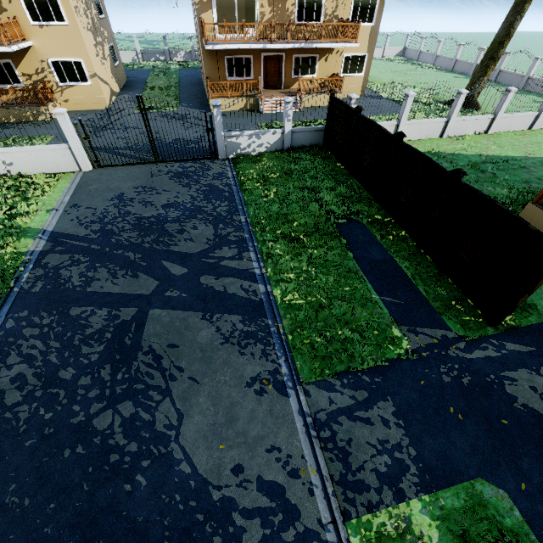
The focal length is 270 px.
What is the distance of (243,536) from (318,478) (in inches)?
56.6

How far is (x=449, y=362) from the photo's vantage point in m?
6.11

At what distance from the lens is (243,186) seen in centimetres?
1175

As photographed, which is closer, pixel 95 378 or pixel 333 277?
pixel 95 378

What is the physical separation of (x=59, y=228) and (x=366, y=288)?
34.5 ft

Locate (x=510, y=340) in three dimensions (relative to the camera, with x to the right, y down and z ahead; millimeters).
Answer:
(5680, 1645, 6457)

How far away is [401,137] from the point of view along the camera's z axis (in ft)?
29.1

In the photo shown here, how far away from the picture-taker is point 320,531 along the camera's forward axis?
4.26 meters

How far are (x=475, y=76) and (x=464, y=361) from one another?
23.5 meters

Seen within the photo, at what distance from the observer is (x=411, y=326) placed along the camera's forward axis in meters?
6.77

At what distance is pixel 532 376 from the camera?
5867 millimetres

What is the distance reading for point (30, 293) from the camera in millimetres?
7520

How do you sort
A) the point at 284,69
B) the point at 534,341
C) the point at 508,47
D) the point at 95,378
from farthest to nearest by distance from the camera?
the point at 508,47 > the point at 284,69 > the point at 534,341 > the point at 95,378

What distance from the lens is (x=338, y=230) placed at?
962 cm

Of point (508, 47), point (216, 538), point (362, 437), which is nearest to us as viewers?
point (216, 538)

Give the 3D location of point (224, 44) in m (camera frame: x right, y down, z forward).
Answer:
(-2.83, -13.62, 16.30)

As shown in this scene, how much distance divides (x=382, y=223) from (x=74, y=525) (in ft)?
35.3

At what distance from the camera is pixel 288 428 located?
5270 millimetres

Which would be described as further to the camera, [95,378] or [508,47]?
[508,47]

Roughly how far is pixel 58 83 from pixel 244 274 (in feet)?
68.3

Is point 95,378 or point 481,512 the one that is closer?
point 481,512

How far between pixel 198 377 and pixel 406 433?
4283mm

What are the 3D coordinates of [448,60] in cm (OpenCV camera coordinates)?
(2064, -2460, 3167)
